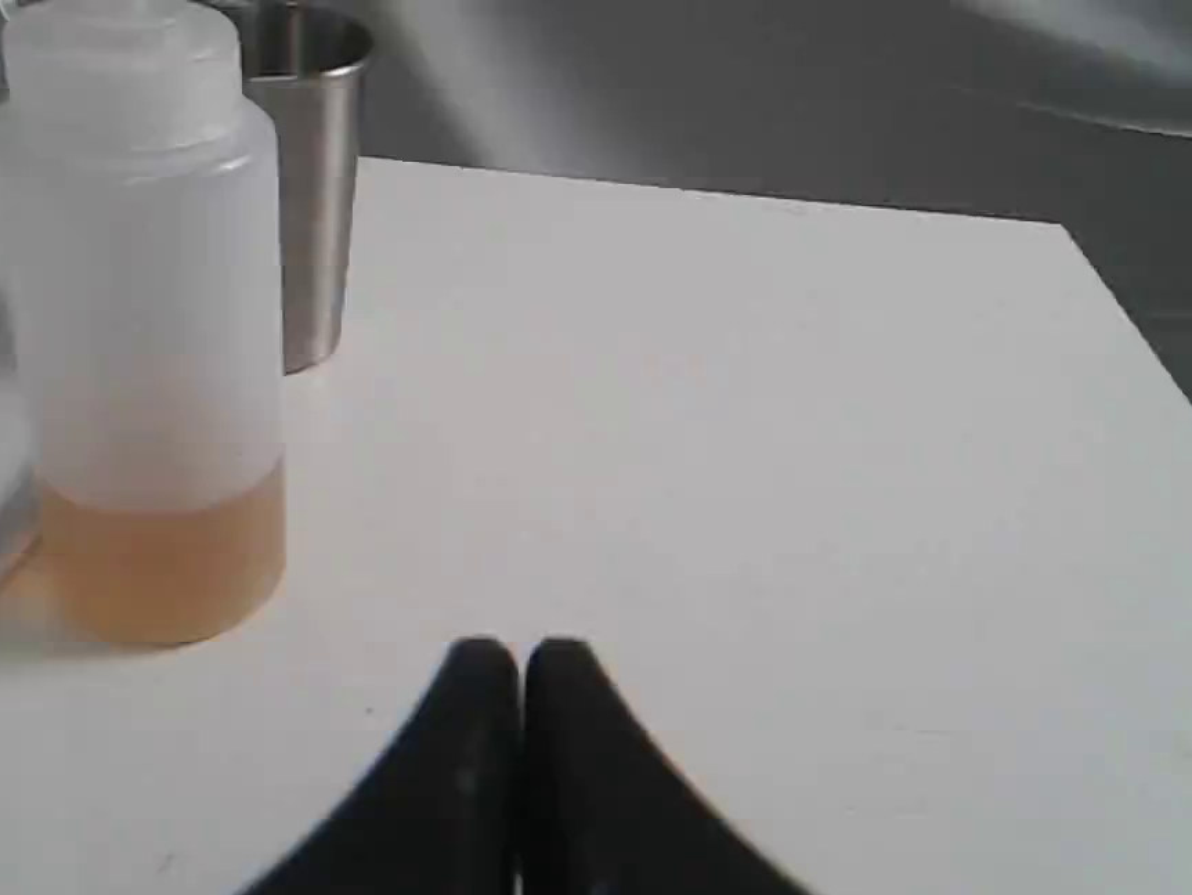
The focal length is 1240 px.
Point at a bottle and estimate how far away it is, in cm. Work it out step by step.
Pixel: (129, 140)
Edges: (16, 334), (279, 300)
Span in pixels = sqrt((279 - 16)^2 + (334 - 300)^2) = 265 px
True span ≈ 6.6 cm
Depth = focal length * true span / span in pixels = 1240 * 6.6 / 265 = 30.9 cm
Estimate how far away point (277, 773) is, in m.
0.33
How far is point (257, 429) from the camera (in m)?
0.34
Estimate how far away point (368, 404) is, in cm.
48.6
